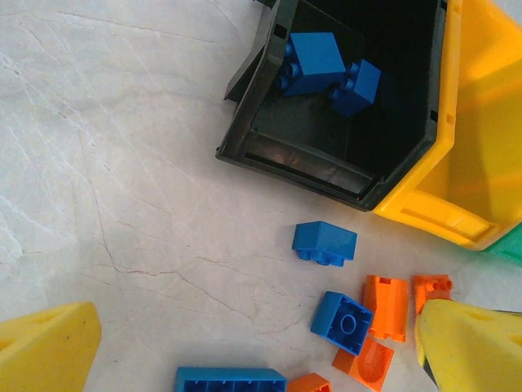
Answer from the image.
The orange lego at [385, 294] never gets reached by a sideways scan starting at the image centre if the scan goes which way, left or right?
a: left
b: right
a
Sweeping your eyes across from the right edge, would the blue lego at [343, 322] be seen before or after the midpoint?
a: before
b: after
a
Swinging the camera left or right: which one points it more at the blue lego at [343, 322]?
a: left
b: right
b
